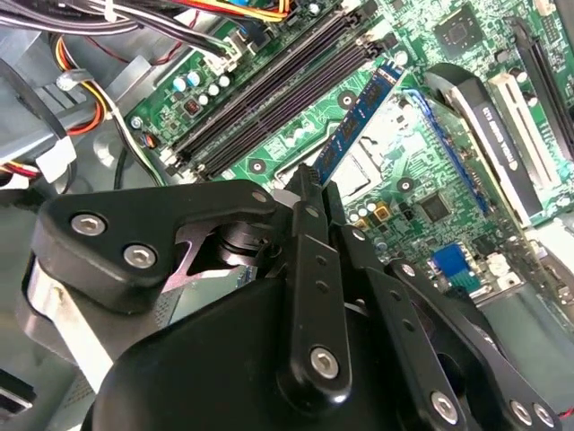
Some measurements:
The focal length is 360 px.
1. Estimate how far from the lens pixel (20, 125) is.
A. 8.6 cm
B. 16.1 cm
B. 16.1 cm
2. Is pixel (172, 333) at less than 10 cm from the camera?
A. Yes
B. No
A. Yes
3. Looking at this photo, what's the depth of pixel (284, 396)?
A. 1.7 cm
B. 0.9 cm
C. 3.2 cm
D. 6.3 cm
D. 6.3 cm
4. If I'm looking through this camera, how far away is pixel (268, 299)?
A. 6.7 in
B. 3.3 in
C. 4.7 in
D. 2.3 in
B. 3.3 in
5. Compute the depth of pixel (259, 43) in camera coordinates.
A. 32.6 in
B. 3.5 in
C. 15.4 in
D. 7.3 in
D. 7.3 in
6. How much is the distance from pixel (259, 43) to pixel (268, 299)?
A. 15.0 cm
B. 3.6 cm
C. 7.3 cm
A. 15.0 cm
